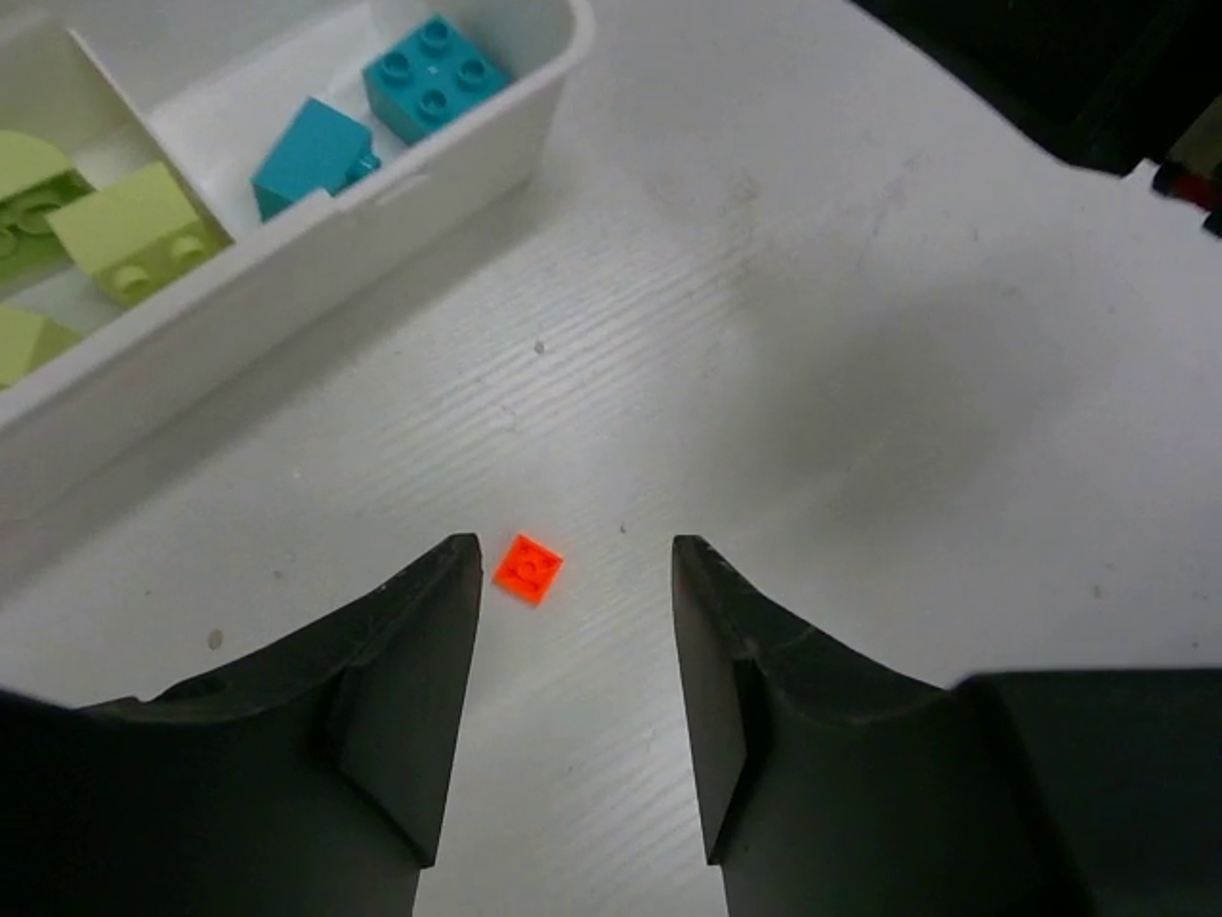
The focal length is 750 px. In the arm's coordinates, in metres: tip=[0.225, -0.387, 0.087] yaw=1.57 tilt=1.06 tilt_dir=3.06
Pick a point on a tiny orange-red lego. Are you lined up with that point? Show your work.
Tiny orange-red lego: pixel (527, 572)
Spot straight below the gripper: (559, 566)
Error right in the image ≈ -0.009 m
Error up in the image ≈ -0.002 m
Image right, in the arm's axes = (cos(yaw), sin(yaw)) = (cos(1.57), sin(1.57)) = (0.001, 1.000)
Image up, in the arm's axes = (-sin(yaw), cos(yaw)) = (-1.000, 0.001)
Move = error right · image right + error up · image up = -0.009 · (0.001, 1.000) + (-0.002) · (-1.000, 0.001) = (0.002, -0.009) m
Target = tip + move = (0.225, -0.387) + (0.002, -0.009) = (0.227, -0.396) m
Distance to move = √(0.002² + (-0.009)²) = 0.009 m
Lined up (within 0.02 m)? 0.009 < 0.02, so yes
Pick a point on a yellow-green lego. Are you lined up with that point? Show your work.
Yellow-green lego: pixel (134, 234)
Spot straight below the gripper: (559, 566)
Error right in the image ≈ -0.111 m
Error up in the image ≈ 0.084 m
Image right, in the arm's axes = (cos(yaw), sin(yaw)) = (cos(1.57), sin(1.57)) = (0.001, 1.000)
Image up, in the arm's axes = (-sin(yaw), cos(yaw)) = (-1.000, 0.001)
Move = error right · image right + error up · image up = -0.111 · (0.001, 1.000) + 0.084 · (-1.000, 0.001) = (-0.084, -0.111) m
Target = tip + move = (0.225, -0.387) + (-0.084, -0.111) = (0.141, -0.498) m
Distance to move = √((-0.084)² + (-0.111)²) = 0.139 m
Lined up (within 0.02 m)? 0.139 ≥ 0.02, so no
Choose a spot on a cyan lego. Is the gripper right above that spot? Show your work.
Cyan lego: pixel (434, 75)
Spot straight below the gripper: (559, 566)
Error right in the image ≈ -0.039 m
Error up in the image ≈ 0.147 m
Image right, in the arm's axes = (cos(yaw), sin(yaw)) = (cos(1.57), sin(1.57)) = (0.001, 1.000)
Image up, in the arm's axes = (-sin(yaw), cos(yaw)) = (-1.000, 0.001)
Move = error right · image right + error up · image up = -0.039 · (0.001, 1.000) + 0.147 · (-1.000, 0.001) = (-0.147, -0.039) m
Target = tip + move = (0.225, -0.387) + (-0.147, -0.039) = (0.078, -0.426) m
Distance to move = √((-0.147)² + (-0.039)²) = 0.152 m
Lined up (within 0.02 m)? 0.152 ≥ 0.02, so no
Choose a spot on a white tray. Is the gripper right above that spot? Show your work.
White tray: pixel (188, 85)
Spot straight below the gripper: (559, 566)
Error right in the image ≈ -0.115 m
Error up in the image ≈ 0.148 m
Image right, in the arm's axes = (cos(yaw), sin(yaw)) = (cos(1.57), sin(1.57)) = (0.001, 1.000)
Image up, in the arm's axes = (-sin(yaw), cos(yaw)) = (-1.000, 0.001)
Move = error right · image right + error up · image up = -0.115 · (0.001, 1.000) + 0.148 · (-1.000, 0.001) = (-0.148, -0.115) m
Target = tip + move = (0.225, -0.387) + (-0.148, -0.115) = (0.077, -0.502) m
Distance to move = √((-0.148)² + (-0.115)²) = 0.187 m
Lined up (within 0.02 m)? 0.187 ≥ 0.02, so no
